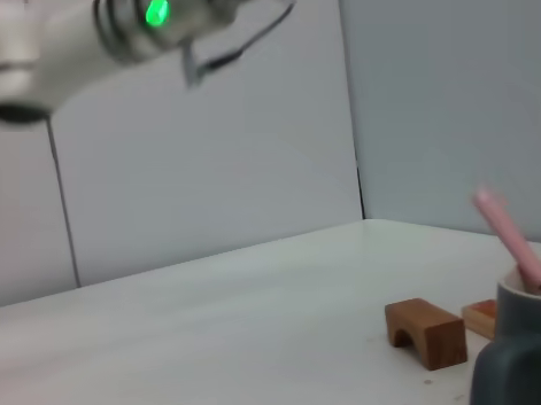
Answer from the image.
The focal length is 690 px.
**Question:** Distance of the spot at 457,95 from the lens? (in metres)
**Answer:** 0.805 metres

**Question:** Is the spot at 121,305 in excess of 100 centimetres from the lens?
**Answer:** No

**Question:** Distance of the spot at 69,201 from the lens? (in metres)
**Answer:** 0.829 metres

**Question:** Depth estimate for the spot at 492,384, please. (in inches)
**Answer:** 11.5 inches

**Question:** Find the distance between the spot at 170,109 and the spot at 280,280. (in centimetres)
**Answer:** 27.2 centimetres

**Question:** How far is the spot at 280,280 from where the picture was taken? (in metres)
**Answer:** 0.738 metres

